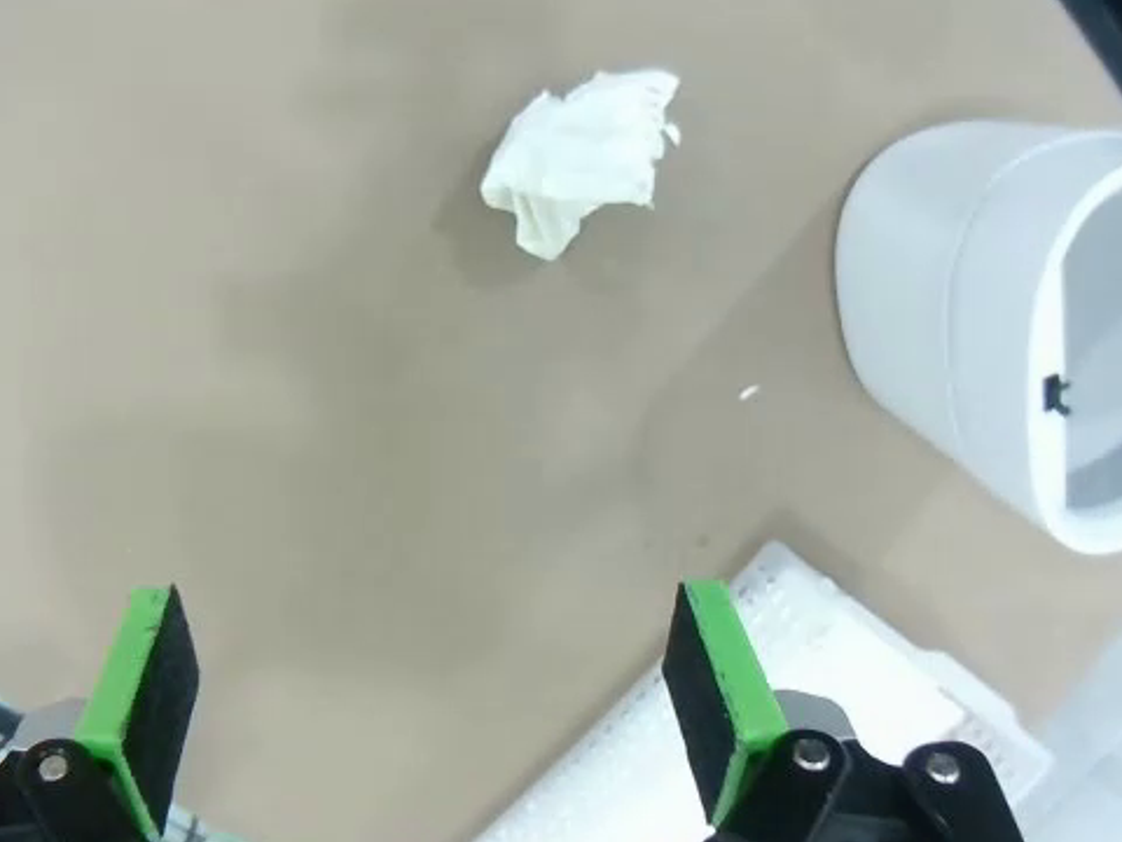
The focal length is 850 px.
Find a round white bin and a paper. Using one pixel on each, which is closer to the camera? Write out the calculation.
Round white bin: pixel (1048, 284), depth ≈ 20.3 cm
Paper: pixel (580, 150), depth ≈ 28.5 cm
Compare the depths: 20.3 < 28.5
Closer: round white bin
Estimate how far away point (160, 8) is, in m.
0.28
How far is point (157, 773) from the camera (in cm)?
10.6
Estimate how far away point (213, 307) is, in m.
0.32
